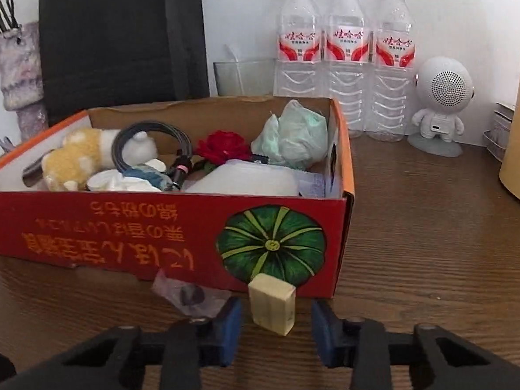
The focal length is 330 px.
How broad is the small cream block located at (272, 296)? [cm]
2.5 centimeters
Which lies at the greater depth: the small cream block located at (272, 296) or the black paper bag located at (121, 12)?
The black paper bag is further away.
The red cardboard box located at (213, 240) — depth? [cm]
About 17.5 centimeters from the camera.
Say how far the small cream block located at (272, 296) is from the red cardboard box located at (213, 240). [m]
They're about 0.045 meters apart.
